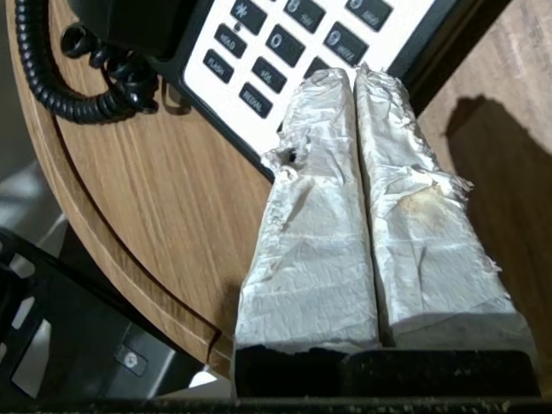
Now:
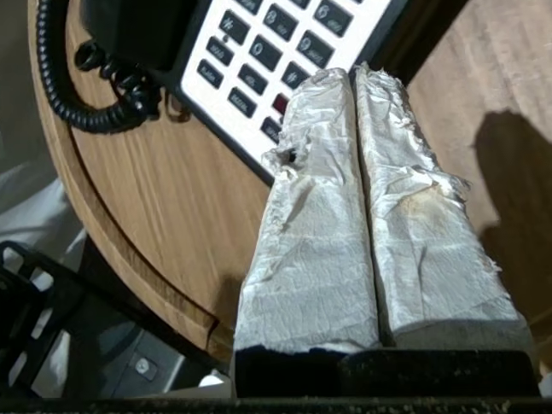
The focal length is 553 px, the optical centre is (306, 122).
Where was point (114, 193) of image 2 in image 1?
[104, 189]
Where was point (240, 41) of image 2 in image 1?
[255, 30]
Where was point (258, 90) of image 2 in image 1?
[276, 88]
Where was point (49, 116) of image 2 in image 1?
[31, 102]
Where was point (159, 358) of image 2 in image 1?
[148, 351]
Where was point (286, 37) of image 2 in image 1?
[310, 29]
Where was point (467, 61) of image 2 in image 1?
[514, 60]
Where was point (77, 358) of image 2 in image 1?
[61, 350]
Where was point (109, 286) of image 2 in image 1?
[94, 274]
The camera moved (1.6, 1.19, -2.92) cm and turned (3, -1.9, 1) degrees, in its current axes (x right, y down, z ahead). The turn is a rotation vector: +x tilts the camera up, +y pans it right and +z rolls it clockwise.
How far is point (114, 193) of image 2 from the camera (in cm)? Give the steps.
In image 1: (104, 189)
Lens distortion: small
With the camera's turn undone = (104, 189) rotated by (-3, 1.9, -1) degrees = (124, 221)
Shift in y = 221 - 193 = 28 px
Pixels from centre = 221 - 122 = 99 px
Depth = (focal length * move down - pixels from centre * move ahead) / shift = (553 * 1.19 - 99 * (-2.92)) / 28 = (658.07 - (-289.08)) / 28 = 947.15 / 28 = 33.8 cm
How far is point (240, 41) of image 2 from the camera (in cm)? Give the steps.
In image 1: (255, 30)
Lens distortion: small
With the camera's turn undone = (255, 30) rotated by (-3, 1.9, -1) degrees = (272, 60)
Shift in x = 272 - 240 = 32 px
Pixels from centre = 272 - 306 = -34 px
Depth = (focal length * move right - pixels from centre * move ahead) / shift = (553 * 1.6 - (-34) * (-2.92)) / 32 = (884.8 - 99.28) / 32 = 785.52 / 32 = 24.5 cm
